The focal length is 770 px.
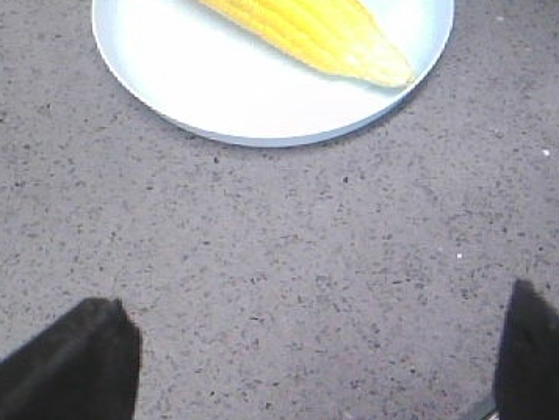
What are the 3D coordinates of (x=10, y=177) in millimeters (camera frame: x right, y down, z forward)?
(-124, -15, 361)

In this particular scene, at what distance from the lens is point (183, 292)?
327mm

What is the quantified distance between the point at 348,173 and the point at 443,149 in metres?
0.048

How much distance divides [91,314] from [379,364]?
0.711 feet

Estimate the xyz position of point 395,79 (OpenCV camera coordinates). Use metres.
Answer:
(0.055, -0.062, 0.360)

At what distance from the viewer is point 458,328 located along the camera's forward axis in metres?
0.313

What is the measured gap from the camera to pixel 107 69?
393 mm

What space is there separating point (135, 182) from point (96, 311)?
25.5cm

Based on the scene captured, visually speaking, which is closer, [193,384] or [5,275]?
[193,384]

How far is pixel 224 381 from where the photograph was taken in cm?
30.6

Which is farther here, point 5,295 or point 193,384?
point 5,295

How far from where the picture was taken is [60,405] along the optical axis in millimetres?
93

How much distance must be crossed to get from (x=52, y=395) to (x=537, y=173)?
0.299 m

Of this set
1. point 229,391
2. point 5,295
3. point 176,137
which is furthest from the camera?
point 176,137

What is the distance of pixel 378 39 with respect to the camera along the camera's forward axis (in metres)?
0.358

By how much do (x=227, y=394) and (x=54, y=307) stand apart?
0.271ft

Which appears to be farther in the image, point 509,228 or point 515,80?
point 515,80

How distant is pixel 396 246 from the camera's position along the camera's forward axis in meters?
0.333

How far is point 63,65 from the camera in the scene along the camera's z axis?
396mm

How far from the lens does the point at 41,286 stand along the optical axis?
33.2cm

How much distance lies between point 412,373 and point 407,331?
0.017 meters

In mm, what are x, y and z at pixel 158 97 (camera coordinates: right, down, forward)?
(-58, -54, 370)

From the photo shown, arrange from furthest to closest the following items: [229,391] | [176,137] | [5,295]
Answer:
[176,137]
[5,295]
[229,391]
